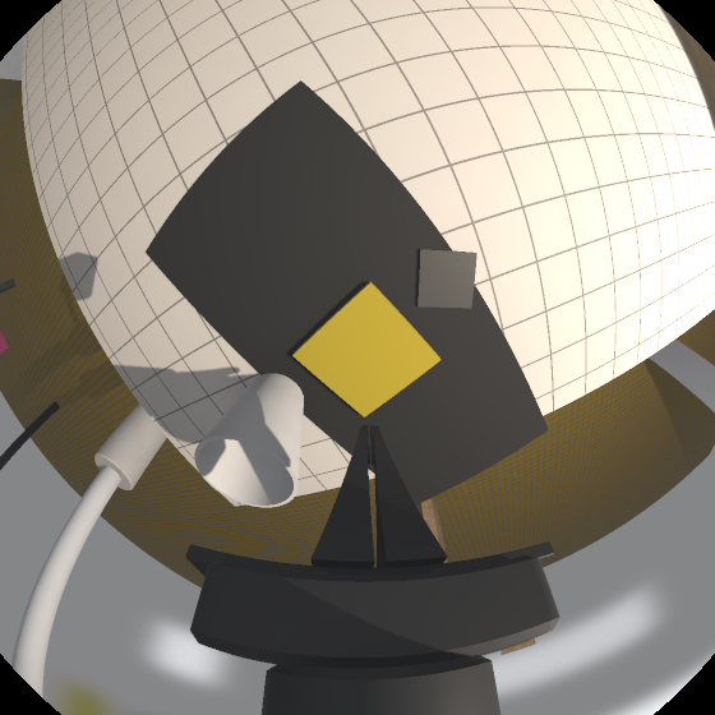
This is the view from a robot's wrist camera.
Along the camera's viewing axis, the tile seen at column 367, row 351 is 24.2 cm out.
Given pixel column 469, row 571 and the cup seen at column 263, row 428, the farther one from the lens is the cup seen at column 263, row 428.
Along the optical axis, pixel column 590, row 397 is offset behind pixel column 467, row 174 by 115.3 cm.
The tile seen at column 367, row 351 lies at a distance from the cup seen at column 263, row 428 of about 10.6 cm.
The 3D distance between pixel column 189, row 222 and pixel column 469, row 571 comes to 28.1 cm.
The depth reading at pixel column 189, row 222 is 19.7 cm.
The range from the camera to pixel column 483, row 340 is 24.3 cm.
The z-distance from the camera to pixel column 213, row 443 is 20.4 cm.
